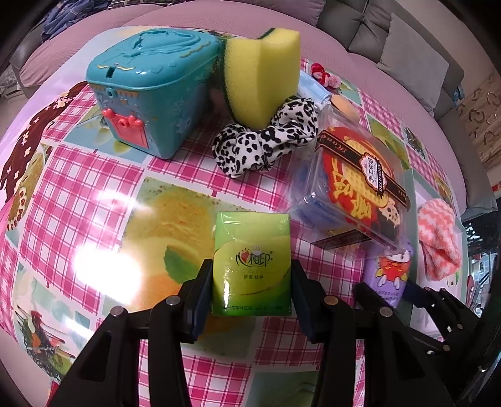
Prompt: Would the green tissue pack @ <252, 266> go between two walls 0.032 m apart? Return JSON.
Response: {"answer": false}

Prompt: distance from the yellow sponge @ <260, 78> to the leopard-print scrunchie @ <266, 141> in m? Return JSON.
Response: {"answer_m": 0.044}

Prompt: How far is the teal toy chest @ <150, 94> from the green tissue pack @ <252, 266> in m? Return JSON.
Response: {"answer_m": 0.110}

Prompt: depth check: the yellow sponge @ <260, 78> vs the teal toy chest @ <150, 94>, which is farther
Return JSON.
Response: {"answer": "yellow sponge"}

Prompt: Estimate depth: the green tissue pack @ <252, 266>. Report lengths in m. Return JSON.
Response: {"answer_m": 0.106}

